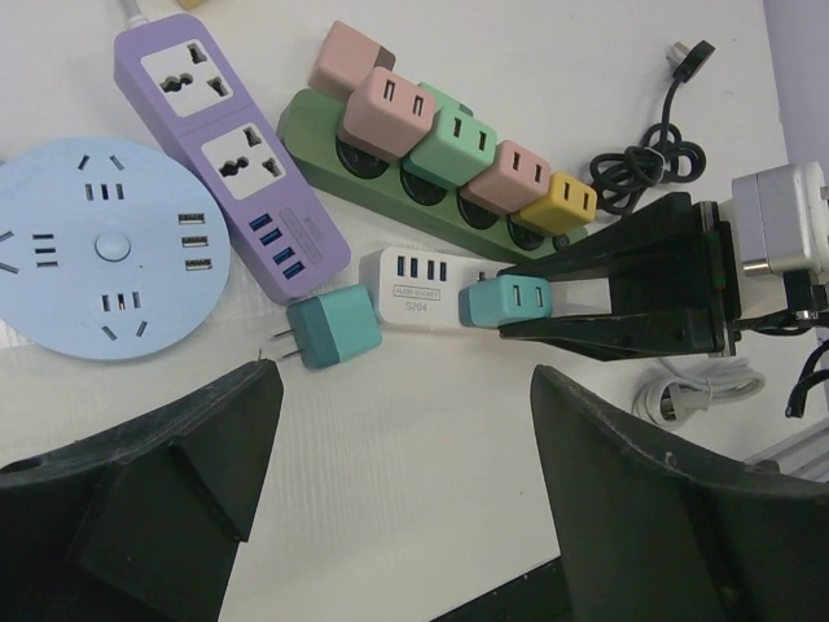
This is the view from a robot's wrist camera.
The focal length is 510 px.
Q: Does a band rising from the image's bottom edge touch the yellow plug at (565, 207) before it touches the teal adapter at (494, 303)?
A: No
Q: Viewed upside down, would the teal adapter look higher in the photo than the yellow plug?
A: Yes
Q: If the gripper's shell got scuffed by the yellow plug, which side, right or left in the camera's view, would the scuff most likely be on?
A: Right
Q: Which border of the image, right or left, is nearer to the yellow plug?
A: Right
